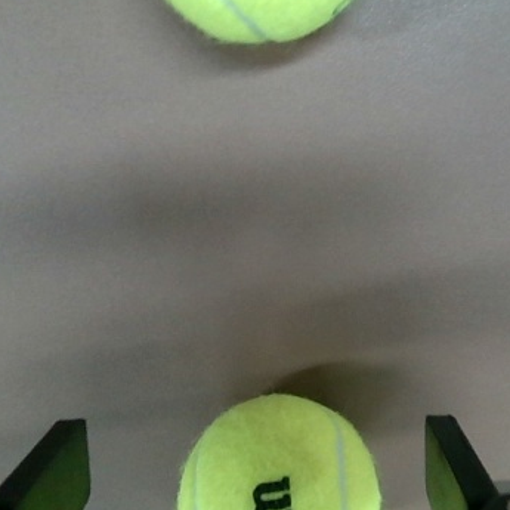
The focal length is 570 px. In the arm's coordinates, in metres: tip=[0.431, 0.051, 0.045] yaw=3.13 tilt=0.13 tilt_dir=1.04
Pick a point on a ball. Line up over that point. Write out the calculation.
Ball: pixel (280, 487)
Where the gripper would land: (272, 348)
Offset right in the image ~ 0.005 m
Offset up in the image ~ -0.027 m
Image right, in the arm's axes = (cos(yaw), sin(yaw)) = (cos(3.13), sin(3.13)) = (-1.000, 0.012)
Image up, in the arm's axes = (-sin(yaw), cos(yaw)) = (-0.012, -1.000)
Move = offset right * image right + offset up * image up = 0.005 * (-1.000, 0.012) + (-0.027) * (-0.012, -1.000) = (-0.005, 0.027) m
Goal = tip + move = (0.431, 0.051) + (-0.005, 0.027) = (0.426, 0.078) m
Distance to move = sqrt((-0.005)**2 + 0.027**2) = 0.027 m
Lined up to begin with (within 0.02 m)? 0.027 >= 0.02, so no
